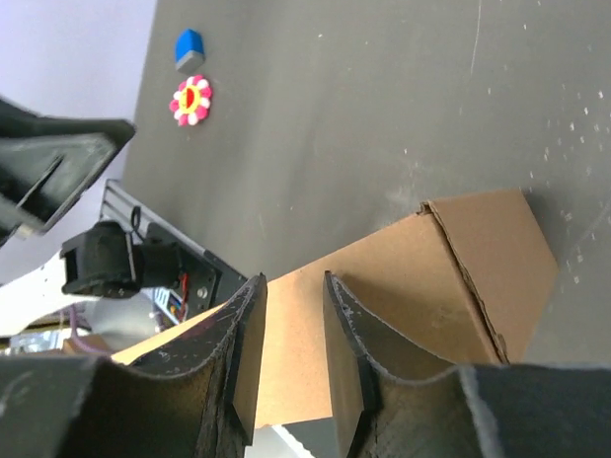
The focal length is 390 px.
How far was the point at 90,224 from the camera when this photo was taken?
30.21 inches

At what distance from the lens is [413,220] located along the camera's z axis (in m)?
0.133

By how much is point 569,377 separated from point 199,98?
55.7cm

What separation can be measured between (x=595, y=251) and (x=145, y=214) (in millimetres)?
609

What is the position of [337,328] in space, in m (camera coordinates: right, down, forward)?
(0.008, 0.025, 0.099)

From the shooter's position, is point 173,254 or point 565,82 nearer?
point 565,82

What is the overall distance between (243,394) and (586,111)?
283 millimetres

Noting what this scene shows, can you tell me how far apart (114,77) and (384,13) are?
526 millimetres

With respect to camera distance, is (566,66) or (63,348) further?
(63,348)

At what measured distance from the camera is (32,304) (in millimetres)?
491

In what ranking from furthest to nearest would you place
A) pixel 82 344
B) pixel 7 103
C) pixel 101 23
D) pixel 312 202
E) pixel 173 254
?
1. pixel 82 344
2. pixel 101 23
3. pixel 173 254
4. pixel 312 202
5. pixel 7 103

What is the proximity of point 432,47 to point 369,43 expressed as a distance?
6.7cm

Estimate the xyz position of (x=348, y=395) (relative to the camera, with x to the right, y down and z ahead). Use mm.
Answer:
(9, 33, 76)

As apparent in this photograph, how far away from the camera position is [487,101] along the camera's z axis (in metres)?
0.293

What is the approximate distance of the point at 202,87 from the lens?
0.528m

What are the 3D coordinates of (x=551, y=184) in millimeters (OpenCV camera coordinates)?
(169, -31, 263)

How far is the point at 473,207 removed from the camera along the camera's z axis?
0.168m

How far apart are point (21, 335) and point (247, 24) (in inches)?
25.94

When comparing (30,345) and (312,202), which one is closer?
(312,202)

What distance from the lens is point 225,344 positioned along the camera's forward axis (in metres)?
0.083

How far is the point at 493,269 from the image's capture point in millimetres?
148

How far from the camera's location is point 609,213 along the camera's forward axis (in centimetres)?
24.2

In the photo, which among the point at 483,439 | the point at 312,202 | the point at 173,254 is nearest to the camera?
the point at 483,439
